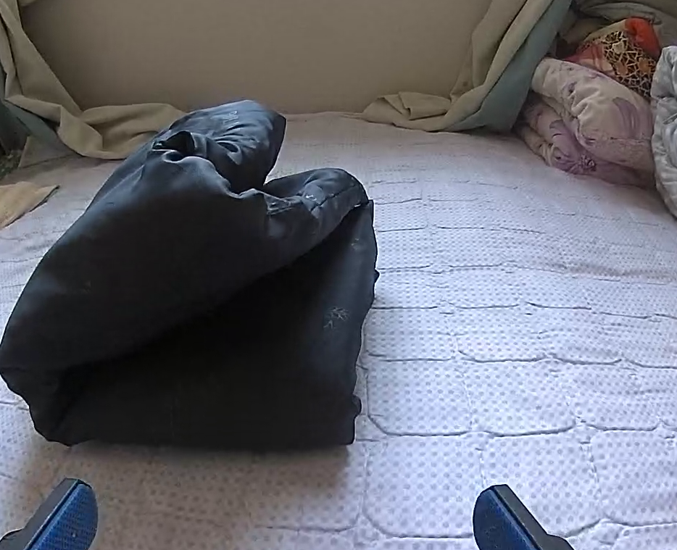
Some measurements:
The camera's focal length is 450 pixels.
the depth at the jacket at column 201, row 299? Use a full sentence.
The jacket at column 201, row 299 appears at a camera distance of 24.1 cm.
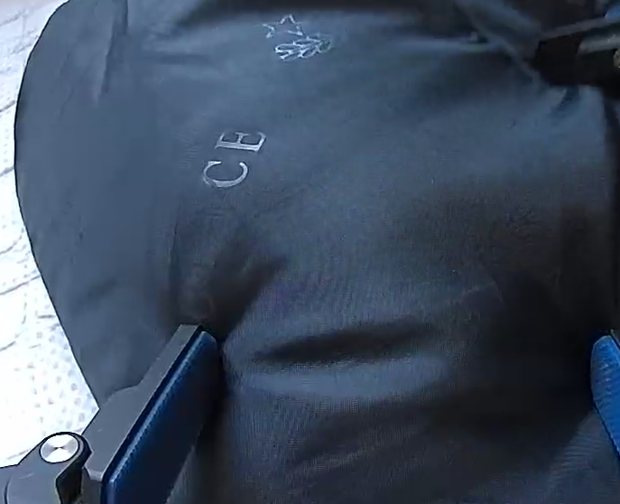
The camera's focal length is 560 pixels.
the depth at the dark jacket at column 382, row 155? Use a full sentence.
The dark jacket at column 382, row 155 appears at a camera distance of 12.5 cm.
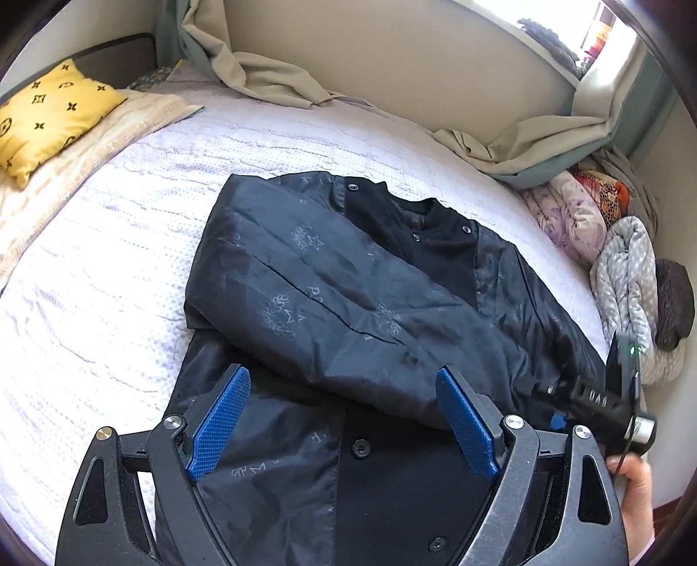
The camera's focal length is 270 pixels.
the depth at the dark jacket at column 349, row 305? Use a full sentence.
The dark jacket at column 349, row 305 appears at a camera distance of 22.1 cm.
